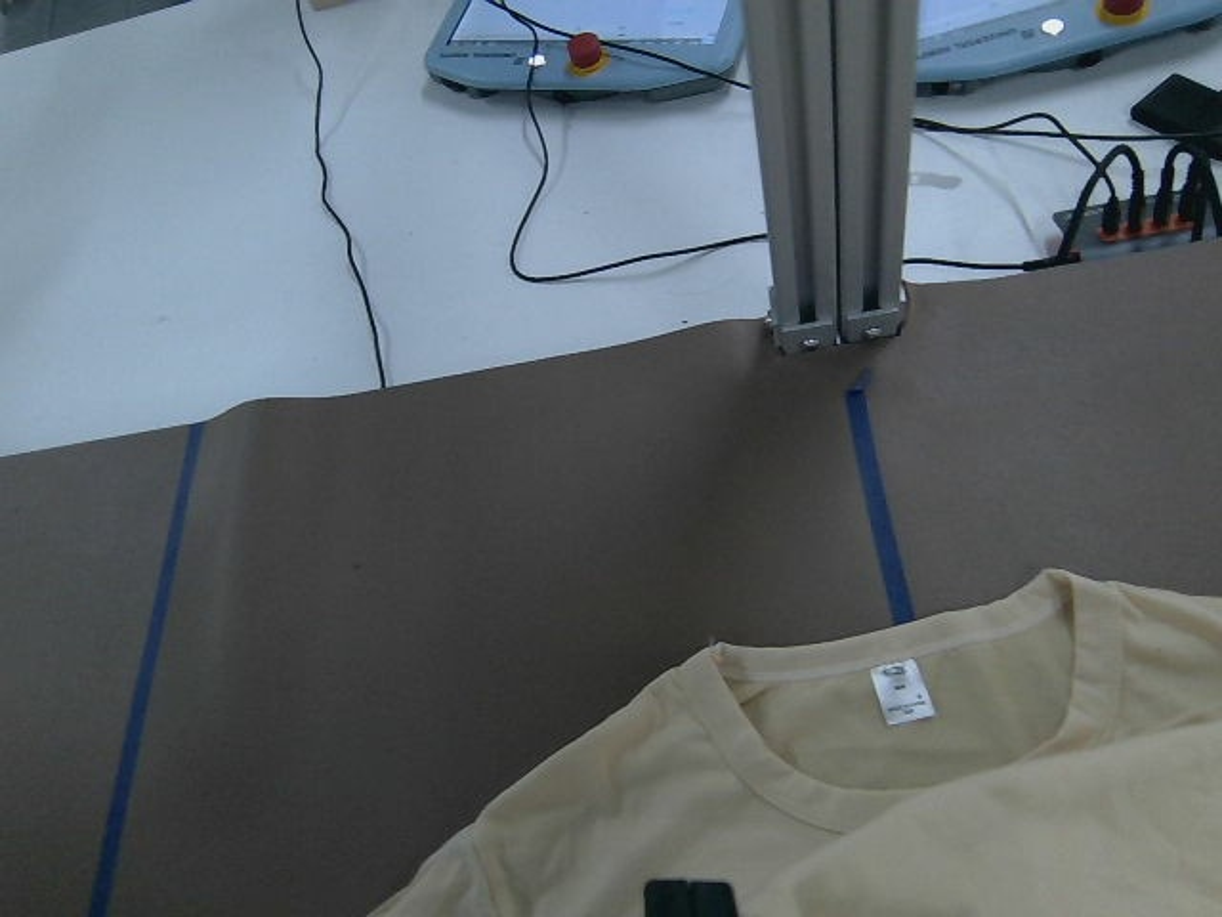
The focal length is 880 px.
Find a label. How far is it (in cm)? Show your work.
Position in the image: (902, 688)
Opposite edges: (894, 663), (911, 720)
Size in pixels = sqrt((911 - 894)^2 + (720 - 663)^2) = 59 px
Actual size: about 2.5 cm
Depth = focal length * actual size / size in pixels = 880 * 2.5 / 59 = 37.3 cm
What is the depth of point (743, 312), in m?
0.642
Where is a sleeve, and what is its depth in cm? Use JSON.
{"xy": [447, 887], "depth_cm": 38.9}
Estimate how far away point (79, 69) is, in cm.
102.1
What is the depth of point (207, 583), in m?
0.500
